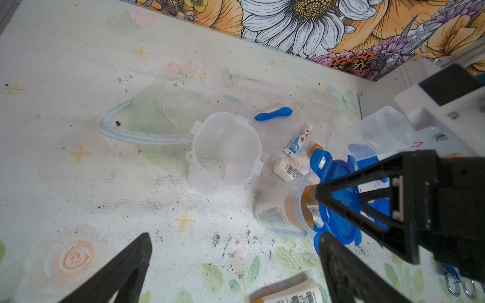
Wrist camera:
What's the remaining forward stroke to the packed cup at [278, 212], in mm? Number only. 107
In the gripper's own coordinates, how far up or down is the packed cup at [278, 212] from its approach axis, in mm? down by 91
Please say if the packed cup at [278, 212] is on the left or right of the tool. right
